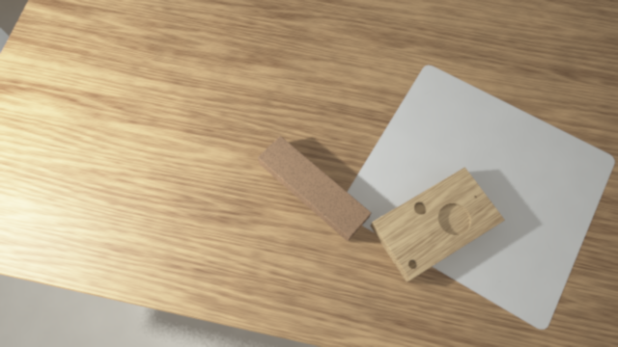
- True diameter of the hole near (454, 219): 48 mm
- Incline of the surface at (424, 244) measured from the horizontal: 0 deg
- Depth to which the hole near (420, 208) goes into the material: 12 mm
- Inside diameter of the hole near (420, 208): 19 mm
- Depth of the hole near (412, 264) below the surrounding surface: 12 mm
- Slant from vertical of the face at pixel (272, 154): 90 deg
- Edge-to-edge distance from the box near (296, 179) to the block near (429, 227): 9 mm
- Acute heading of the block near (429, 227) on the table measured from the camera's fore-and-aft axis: 59 deg
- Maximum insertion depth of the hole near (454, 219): 8 mm
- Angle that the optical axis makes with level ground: 70 deg
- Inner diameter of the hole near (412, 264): 13 mm
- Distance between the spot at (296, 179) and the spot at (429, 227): 203 mm
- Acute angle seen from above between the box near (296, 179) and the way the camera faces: 48 deg
